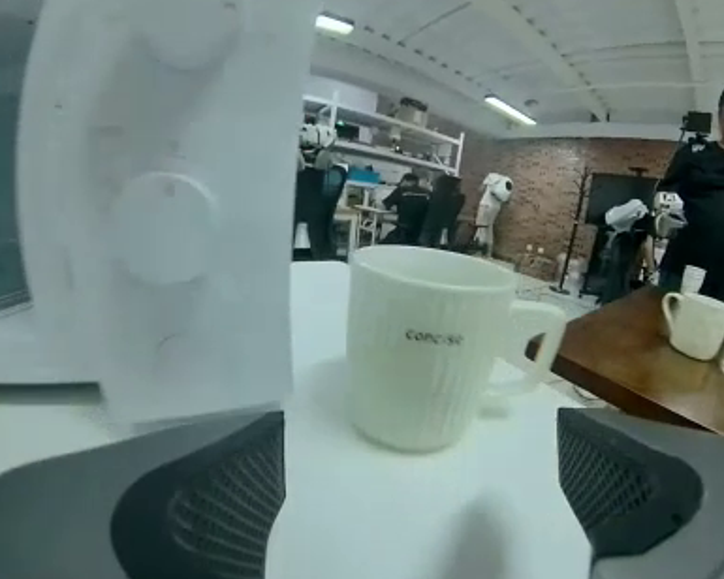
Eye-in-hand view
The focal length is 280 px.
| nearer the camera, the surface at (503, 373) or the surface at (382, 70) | the surface at (503, 373) |
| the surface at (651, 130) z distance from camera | 7.8 ft |
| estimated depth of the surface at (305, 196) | 5.4 ft |
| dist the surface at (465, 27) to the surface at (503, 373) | 11.8 ft |
